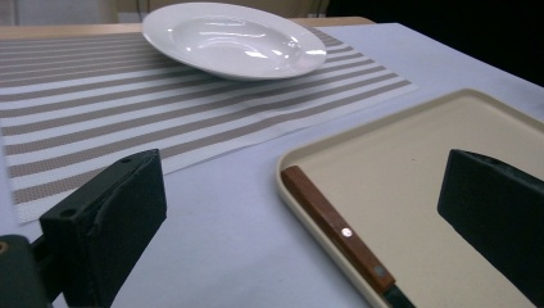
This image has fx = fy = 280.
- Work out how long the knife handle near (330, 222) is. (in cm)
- approximately 9.6 cm
